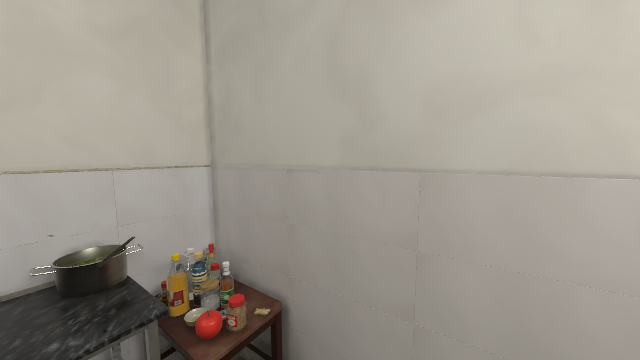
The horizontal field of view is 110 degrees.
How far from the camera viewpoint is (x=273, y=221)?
3.860 feet

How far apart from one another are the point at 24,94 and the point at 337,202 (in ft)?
4.112

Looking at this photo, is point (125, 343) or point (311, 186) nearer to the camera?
point (311, 186)

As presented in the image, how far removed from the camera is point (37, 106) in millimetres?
871

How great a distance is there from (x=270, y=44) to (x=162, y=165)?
85.8cm

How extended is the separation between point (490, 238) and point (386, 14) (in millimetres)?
805

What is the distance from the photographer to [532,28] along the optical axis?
0.587 metres

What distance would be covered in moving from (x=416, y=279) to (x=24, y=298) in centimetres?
143.8

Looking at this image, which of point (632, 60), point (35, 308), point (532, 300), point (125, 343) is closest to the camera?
point (632, 60)

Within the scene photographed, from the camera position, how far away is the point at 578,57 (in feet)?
1.795

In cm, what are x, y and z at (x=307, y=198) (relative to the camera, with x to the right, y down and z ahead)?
(-5.7, 8.5, 103.8)

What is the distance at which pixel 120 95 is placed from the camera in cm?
107.2

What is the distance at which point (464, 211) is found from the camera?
0.699 m

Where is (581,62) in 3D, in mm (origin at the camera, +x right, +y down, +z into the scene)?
(631, -284, 545)

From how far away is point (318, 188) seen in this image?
999mm

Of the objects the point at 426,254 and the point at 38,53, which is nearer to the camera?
the point at 426,254

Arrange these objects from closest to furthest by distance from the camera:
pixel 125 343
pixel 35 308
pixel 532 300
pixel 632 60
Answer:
pixel 632 60 → pixel 532 300 → pixel 35 308 → pixel 125 343

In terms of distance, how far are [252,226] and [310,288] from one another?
46.6cm

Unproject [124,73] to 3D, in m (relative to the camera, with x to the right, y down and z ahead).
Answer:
(-0.935, -0.509, 1.080)

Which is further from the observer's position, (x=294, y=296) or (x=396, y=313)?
(x=294, y=296)

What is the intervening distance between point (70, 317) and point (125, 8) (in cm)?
130.9

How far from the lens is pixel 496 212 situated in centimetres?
65.5

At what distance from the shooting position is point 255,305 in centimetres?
113.0
